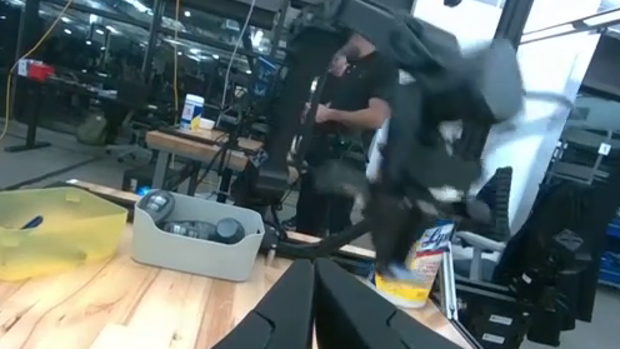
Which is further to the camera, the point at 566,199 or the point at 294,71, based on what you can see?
the point at 566,199

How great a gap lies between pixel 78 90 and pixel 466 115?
4405 millimetres

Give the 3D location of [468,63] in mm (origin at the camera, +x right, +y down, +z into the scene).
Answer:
(156, -110, 422)

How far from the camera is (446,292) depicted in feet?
2.382

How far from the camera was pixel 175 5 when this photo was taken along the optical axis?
3889 millimetres

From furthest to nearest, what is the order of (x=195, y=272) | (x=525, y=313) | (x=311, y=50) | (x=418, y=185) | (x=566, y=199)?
(x=566, y=199) > (x=525, y=313) > (x=311, y=50) > (x=195, y=272) > (x=418, y=185)

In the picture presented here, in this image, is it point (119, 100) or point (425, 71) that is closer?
point (425, 71)

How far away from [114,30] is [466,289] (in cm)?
414.1

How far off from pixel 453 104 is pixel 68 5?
4.532m

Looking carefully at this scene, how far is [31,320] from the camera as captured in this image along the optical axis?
0.383 metres

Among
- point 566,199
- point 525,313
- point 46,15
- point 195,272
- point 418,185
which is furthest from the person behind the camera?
point 46,15

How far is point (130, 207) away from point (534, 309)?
84.4cm

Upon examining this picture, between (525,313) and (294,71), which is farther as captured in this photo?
(525,313)

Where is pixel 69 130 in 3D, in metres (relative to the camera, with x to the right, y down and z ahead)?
(-2.484, -0.455, 4.003)

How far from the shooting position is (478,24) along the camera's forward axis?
435.2cm

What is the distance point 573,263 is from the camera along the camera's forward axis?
0.833 metres

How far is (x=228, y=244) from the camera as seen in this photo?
1.959ft

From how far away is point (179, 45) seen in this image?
12.941ft

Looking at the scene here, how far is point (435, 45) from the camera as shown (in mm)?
458

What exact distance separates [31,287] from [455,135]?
1.636ft

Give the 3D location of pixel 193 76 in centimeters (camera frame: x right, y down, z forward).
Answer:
(-116.0, -96.0, 396.9)

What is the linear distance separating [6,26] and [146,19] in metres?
1.403

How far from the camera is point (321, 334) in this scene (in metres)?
0.089
